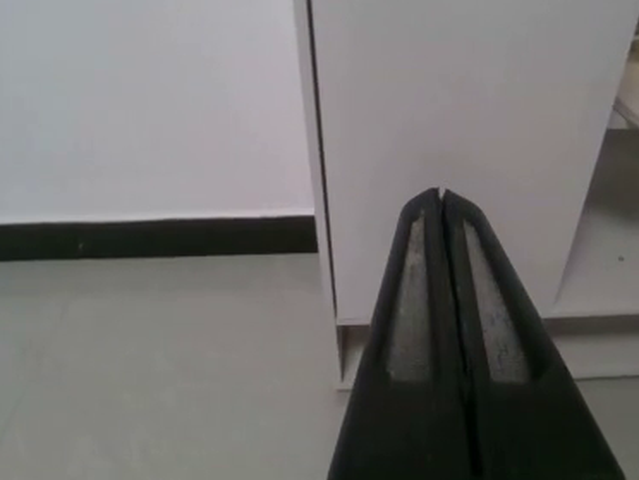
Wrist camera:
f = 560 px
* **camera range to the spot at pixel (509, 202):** 45.5 centimeters.
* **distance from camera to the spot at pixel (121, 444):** 63.5 centimeters.
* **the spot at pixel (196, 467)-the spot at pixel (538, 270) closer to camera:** The spot at pixel (538, 270).
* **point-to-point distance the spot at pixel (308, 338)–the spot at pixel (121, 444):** 23.4 centimeters.
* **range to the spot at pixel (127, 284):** 80.3 centimeters.
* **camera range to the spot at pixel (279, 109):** 68.2 centimeters.
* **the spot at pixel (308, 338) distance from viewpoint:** 71.7 centimeters.
